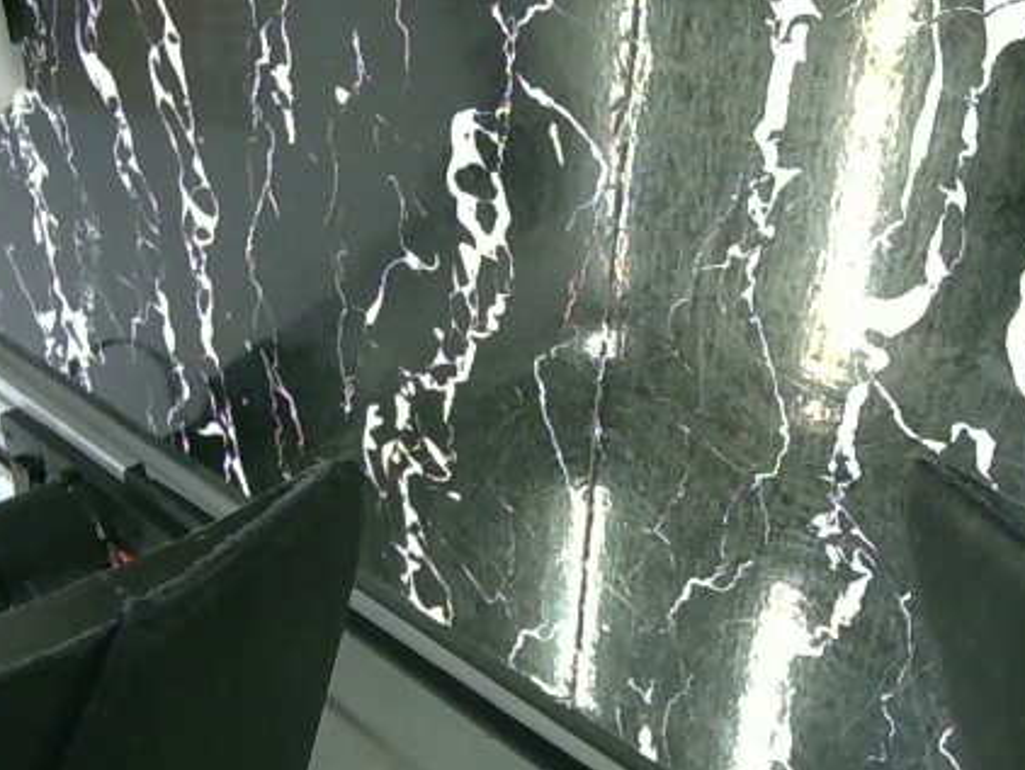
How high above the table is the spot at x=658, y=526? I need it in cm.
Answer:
0.0
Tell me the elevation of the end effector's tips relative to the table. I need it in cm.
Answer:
9.7
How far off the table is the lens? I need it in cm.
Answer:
20.2
